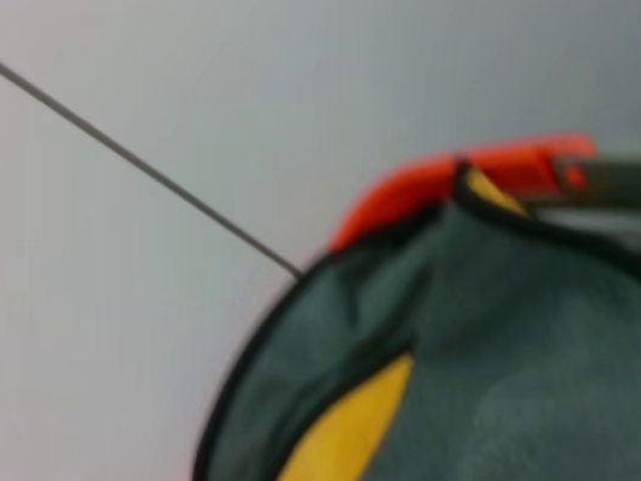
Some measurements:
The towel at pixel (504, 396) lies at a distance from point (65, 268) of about 202 mm.
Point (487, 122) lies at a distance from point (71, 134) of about 244 mm.
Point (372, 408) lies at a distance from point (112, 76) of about 197 mm.
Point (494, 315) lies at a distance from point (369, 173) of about 132 mm.
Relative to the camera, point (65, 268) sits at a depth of 339 mm.
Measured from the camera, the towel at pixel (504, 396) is 290 mm away.
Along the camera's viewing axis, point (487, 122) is 449 mm out.
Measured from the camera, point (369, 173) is 413 mm away.
